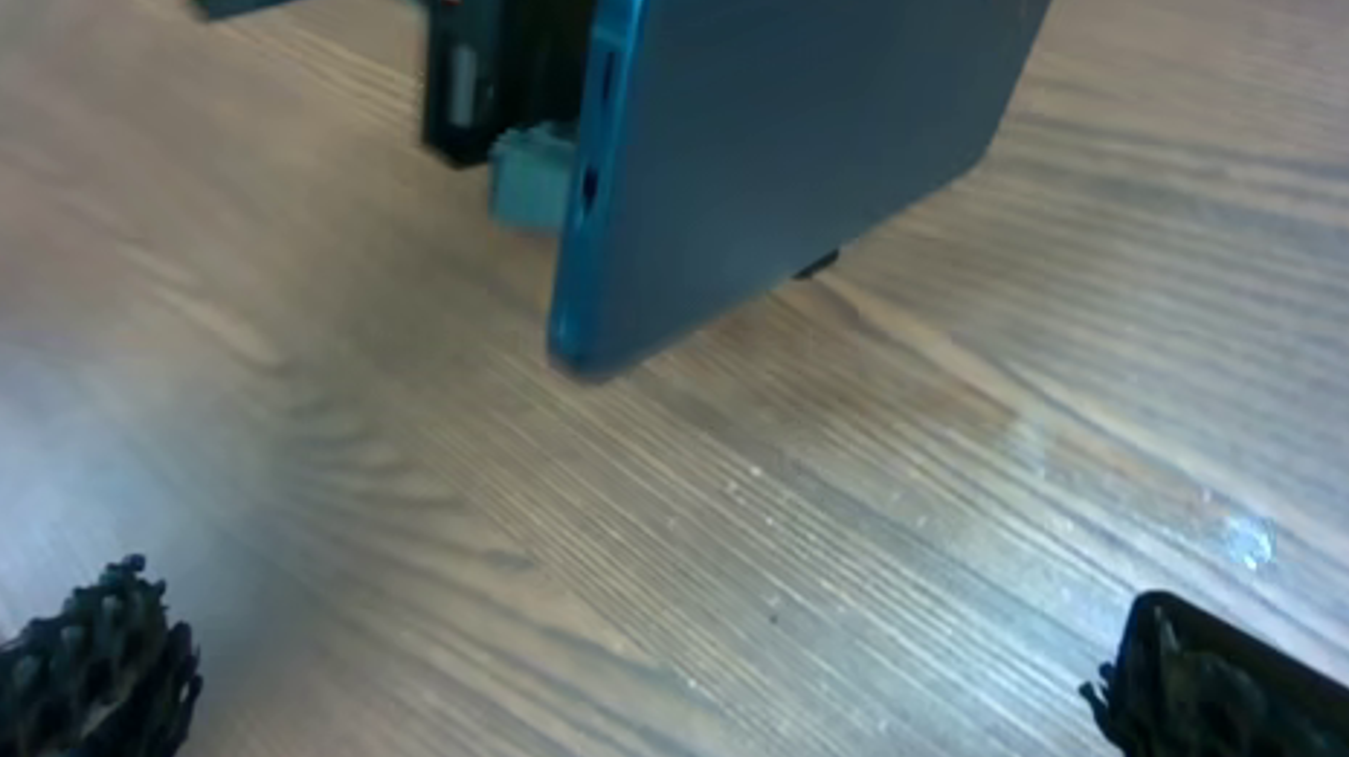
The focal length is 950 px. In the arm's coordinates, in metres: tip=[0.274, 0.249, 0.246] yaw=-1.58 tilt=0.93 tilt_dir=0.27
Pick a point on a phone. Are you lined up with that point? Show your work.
Phone: pixel (819, 15)
Spot straight below the gripper: (935, 712)
Error right in the picture ≈ 0.018 m (measured in the arm's xy plane; from this camera angle, the point appears left of the landing spot)
Error up in the picture ≈ 0.096 m
Picture right, in the arm's axes = (cos(yaw), sin(yaw)) = (cos(-1.58), sin(-1.58)) = (-0.009, -1.000)
Picture up, in the arm's axes = (-sin(yaw), cos(yaw)) = (1.000, -0.009)
Move = error right · picture right + error up · picture up = 0.018 · (-0.009, -1.000) + 0.096 · (1.000, -0.009) = (0.096, -0.019) m
Target = tip + move = (0.274, 0.249) + (0.096, -0.019) = (0.370, 0.230) m
Distance to move = √(0.096² + (-0.019)²) = 0.098 m
Lined up (within 0.02 m)? 0.098 ≥ 0.02, so no
